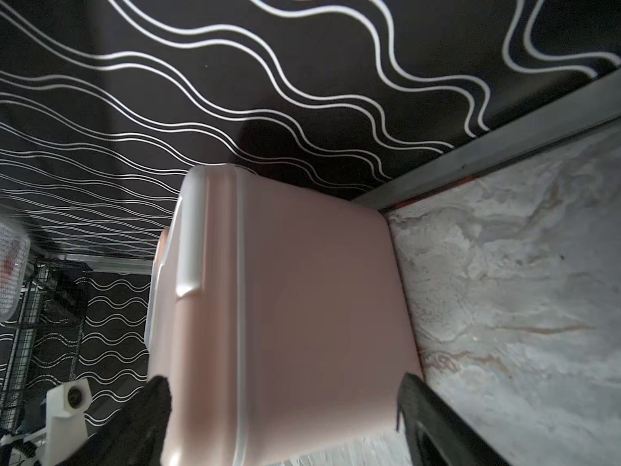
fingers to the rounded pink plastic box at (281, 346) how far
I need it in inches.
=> 1.6
